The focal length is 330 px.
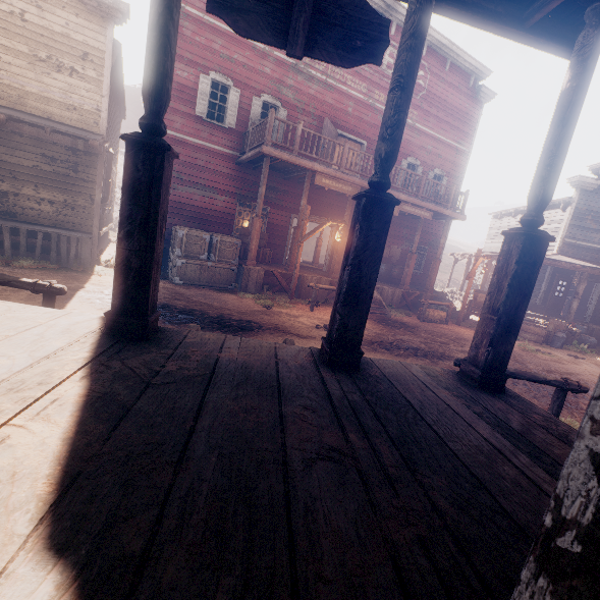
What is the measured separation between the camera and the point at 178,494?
1.30 meters

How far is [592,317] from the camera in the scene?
17.6 meters

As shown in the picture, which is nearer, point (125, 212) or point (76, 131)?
point (125, 212)

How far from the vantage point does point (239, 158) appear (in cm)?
1265

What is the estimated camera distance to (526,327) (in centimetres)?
1407

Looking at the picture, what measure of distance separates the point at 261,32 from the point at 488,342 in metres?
3.83

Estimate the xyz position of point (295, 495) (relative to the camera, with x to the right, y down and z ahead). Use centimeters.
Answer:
(-2, 87, 141)

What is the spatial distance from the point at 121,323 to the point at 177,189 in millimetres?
11111

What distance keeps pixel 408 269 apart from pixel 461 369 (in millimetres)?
12010

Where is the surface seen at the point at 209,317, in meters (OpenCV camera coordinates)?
(-2.14, 0.43, 7.73)

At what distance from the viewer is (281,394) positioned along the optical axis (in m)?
2.34

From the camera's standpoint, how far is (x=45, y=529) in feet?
3.52

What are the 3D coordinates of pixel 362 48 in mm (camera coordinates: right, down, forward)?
(631, -2539, 3362)

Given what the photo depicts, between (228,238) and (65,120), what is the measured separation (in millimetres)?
6180

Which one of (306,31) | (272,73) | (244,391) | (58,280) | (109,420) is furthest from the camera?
(272,73)

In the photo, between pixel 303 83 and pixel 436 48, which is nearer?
pixel 303 83

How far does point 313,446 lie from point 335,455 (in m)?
0.13

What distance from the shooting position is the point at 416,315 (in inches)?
575

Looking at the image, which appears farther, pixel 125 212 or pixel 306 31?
pixel 306 31

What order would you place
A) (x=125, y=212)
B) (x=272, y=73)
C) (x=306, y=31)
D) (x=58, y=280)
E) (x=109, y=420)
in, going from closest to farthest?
1. (x=109, y=420)
2. (x=125, y=212)
3. (x=306, y=31)
4. (x=58, y=280)
5. (x=272, y=73)

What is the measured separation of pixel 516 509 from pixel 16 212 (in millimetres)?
14064

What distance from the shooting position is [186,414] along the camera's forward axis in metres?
1.87

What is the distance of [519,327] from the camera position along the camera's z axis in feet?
10.9
